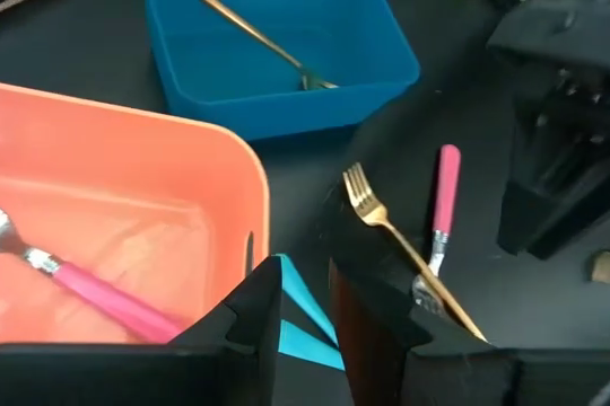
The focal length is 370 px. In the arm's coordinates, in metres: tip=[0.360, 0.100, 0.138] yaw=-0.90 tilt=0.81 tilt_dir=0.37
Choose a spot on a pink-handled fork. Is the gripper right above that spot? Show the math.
Pink-handled fork: at (31, 258)
Spot straight below the gripper: (220, 321)
Offset right in the picture ≈ -0.112 m
Offset up in the picture ≈ 0.029 m
Picture right, in the arm's axes = (cos(yaw), sin(yaw)) = (cos(-0.90), sin(-0.90)) = (0.622, -0.783)
Picture up, in the arm's axes = (-sin(yaw), cos(yaw)) = (0.783, 0.622)
Move = offset right × picture right + offset up × picture up = -0.112 × (0.622, -0.783) + 0.029 × (0.783, 0.622) = (-0.047, 0.106) m
Target = tip + move = (0.360, 0.100) + (-0.047, 0.106) = (0.313, 0.206) m
Length of the move = √((-0.047)² + 0.106²) = 0.116 m
Lined up (within 0.02 m)? 0.116 ≥ 0.02, so no
